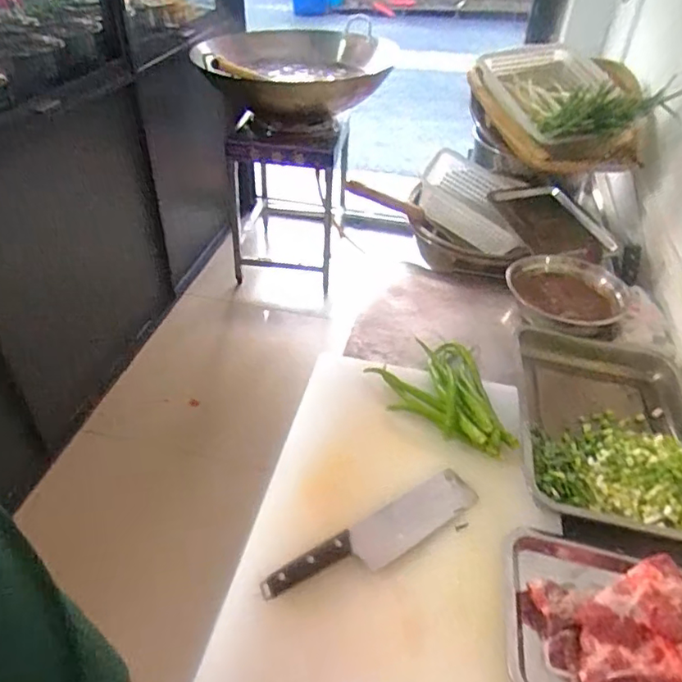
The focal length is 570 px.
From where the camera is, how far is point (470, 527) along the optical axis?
2.452 ft

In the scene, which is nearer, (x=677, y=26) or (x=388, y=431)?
(x=388, y=431)

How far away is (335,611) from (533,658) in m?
0.236

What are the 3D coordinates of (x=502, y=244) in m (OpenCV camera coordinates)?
(0.377, -0.224, 1.329)

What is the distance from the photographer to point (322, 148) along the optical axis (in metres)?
2.252

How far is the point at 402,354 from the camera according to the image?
1045 mm

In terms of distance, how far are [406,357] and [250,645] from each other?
1.804 feet

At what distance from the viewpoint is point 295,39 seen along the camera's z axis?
7.293 feet

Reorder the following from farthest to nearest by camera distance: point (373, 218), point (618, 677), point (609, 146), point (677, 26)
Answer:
point (373, 218) > point (677, 26) > point (609, 146) > point (618, 677)

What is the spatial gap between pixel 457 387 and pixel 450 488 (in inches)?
6.94

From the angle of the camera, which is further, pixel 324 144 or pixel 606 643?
pixel 324 144

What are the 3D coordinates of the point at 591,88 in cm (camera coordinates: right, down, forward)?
(50.5, -51.0, 115.2)

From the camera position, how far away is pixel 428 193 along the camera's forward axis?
1385 mm

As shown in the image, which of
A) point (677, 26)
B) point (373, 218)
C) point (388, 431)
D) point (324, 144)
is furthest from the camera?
point (373, 218)

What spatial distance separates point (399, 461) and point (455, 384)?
0.167 meters

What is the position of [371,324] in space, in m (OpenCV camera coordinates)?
(0.058, -0.032, 1.078)

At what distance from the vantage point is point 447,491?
31.44 inches

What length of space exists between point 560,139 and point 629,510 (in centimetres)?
81.6

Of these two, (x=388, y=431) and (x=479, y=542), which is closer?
(x=479, y=542)

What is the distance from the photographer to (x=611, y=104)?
1.165 m

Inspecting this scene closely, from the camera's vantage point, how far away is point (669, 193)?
1236 millimetres

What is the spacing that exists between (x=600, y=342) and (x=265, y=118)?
154.5 centimetres

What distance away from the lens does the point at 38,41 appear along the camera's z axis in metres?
1.850
